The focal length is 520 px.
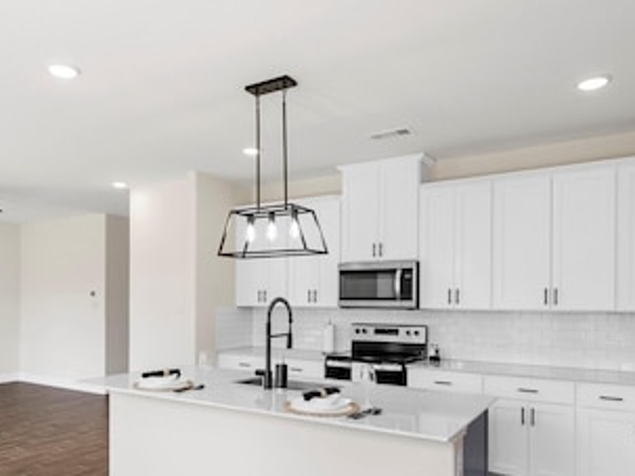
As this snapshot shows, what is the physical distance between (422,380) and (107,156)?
342cm

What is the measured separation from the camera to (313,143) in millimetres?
4505

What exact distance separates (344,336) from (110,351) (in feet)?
14.1

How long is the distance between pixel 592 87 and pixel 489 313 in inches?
81.2

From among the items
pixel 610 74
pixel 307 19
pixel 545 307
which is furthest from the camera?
pixel 545 307

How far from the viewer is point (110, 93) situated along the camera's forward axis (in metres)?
3.35

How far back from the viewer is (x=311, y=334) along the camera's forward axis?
5645 mm

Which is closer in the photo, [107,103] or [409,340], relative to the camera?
[107,103]

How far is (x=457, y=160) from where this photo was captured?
16.7 feet

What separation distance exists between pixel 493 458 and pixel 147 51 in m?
3.73

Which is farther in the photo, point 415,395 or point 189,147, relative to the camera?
point 189,147

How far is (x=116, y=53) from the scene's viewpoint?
2827 millimetres

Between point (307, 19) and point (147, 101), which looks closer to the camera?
point (307, 19)

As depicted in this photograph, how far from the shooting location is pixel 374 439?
2.52 meters

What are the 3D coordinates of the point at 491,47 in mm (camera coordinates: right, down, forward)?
(883, -965, 2958)

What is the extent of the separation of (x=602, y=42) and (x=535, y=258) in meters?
1.84

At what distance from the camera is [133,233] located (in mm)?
5932

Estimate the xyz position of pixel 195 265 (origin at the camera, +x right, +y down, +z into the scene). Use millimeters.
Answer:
(-1302, 315, 5378)

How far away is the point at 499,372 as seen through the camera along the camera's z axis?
414 centimetres

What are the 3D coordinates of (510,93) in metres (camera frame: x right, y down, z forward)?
(1.20, -0.89, 3.59)

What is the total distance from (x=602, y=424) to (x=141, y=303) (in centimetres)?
457

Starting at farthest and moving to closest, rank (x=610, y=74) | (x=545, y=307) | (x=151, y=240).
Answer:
1. (x=151, y=240)
2. (x=545, y=307)
3. (x=610, y=74)

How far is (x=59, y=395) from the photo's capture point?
7.35m
